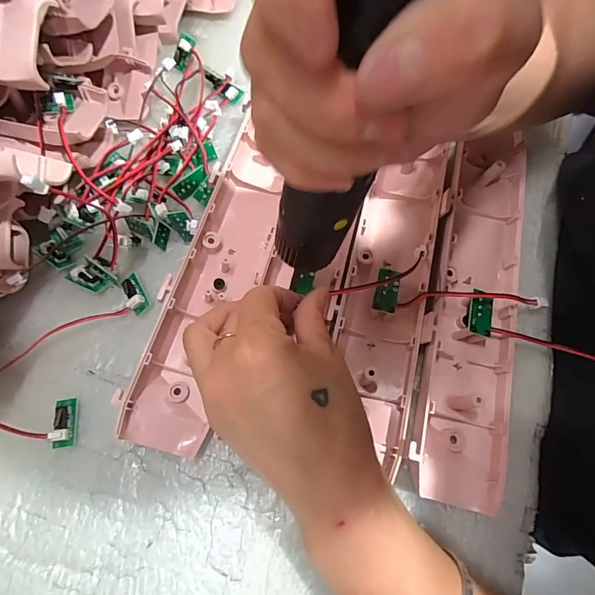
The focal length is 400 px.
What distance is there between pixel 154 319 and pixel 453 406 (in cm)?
20.4

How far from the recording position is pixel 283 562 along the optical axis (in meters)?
0.221

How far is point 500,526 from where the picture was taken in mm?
223

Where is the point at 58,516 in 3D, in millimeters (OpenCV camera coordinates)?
(-140, 129, 233)

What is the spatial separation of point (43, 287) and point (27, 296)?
1.3 cm

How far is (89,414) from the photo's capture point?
0.836 feet

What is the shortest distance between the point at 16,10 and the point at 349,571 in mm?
321

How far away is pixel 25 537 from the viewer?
23.0 centimetres

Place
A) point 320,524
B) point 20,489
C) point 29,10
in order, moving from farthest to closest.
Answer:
point 20,489
point 29,10
point 320,524

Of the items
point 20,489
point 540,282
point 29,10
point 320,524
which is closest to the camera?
point 320,524

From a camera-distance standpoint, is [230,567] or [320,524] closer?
[320,524]

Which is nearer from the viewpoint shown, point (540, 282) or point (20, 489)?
point (20, 489)

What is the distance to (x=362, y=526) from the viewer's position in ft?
0.533

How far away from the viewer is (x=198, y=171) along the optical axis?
0.305 m

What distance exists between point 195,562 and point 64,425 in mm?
114

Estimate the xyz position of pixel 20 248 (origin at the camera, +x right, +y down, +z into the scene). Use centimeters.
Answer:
(-18.6, -3.3, 26.6)

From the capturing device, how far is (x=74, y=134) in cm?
26.0

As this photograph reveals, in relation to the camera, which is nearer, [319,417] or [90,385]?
[319,417]

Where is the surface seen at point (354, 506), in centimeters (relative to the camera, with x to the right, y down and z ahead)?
(2.4, 8.7, 16.5)

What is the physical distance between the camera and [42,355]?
0.877 ft

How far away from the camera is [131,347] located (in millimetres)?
269

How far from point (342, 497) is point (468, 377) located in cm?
12.7

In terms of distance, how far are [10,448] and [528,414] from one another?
12.69 inches
